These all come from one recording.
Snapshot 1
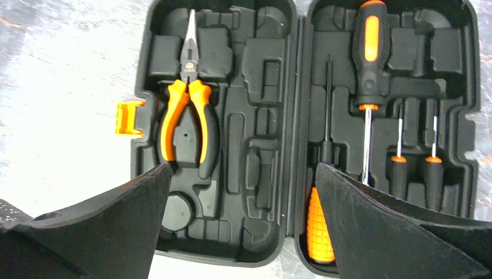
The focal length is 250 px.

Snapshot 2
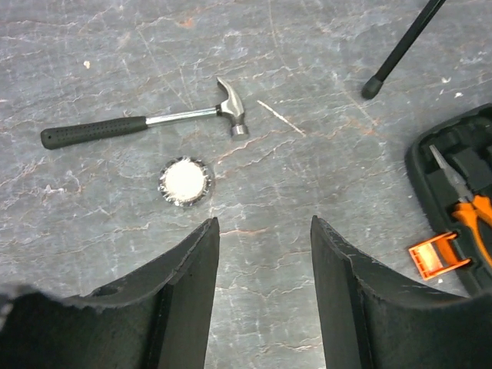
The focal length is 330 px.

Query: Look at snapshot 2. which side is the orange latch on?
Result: Right
